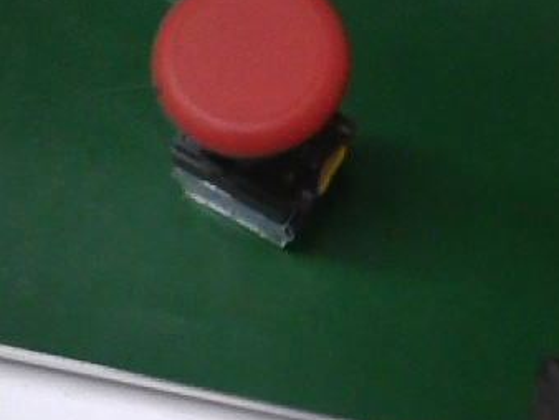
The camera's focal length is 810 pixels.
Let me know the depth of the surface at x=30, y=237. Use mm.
220
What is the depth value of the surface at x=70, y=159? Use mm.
227
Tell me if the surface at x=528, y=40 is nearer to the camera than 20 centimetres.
no
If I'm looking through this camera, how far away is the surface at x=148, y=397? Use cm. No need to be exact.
28
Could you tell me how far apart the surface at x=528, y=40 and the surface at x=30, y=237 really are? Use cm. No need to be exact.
15
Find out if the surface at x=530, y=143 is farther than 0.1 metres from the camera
yes
